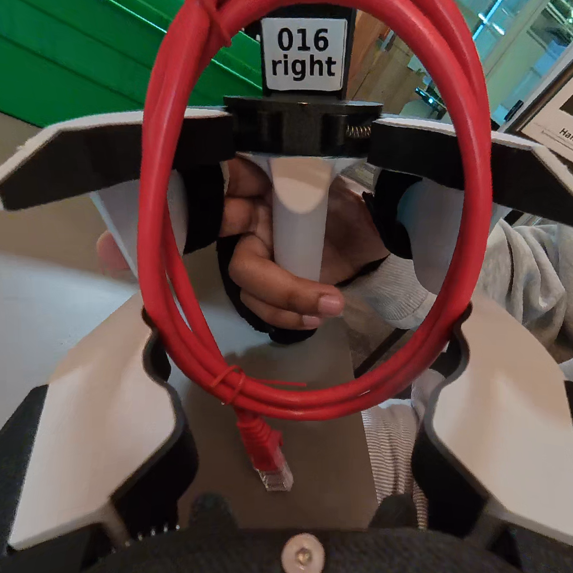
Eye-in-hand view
Prompt: Do you think the point at x=81, y=258 or the point at x=483, y=379 is closer to the camera?
Response: point at x=483, y=379

Prompt: Depth of the point at x=171, y=104 from the viewer? [centimeters] Number only.
Response: 9.0

Prompt: So which is further, the point at x=113, y=72 or the point at x=43, y=316?
Response: point at x=113, y=72

Prompt: What distance is the point at x=6, y=462 from the camera at? [centimeters] Number only.
Response: 6.8

